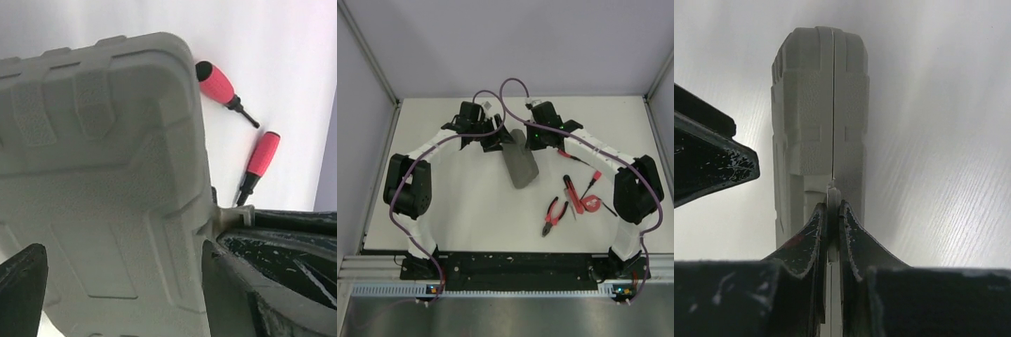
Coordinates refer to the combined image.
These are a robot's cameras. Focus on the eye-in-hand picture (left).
The lateral offset of the red-handled screwdrivers at (263, 154) from the gripper fingertips is 17.0cm right.
In the gripper's forward direction, the gap from the tips to the red-handled screwdrivers at (263, 154) measures 25.4cm.
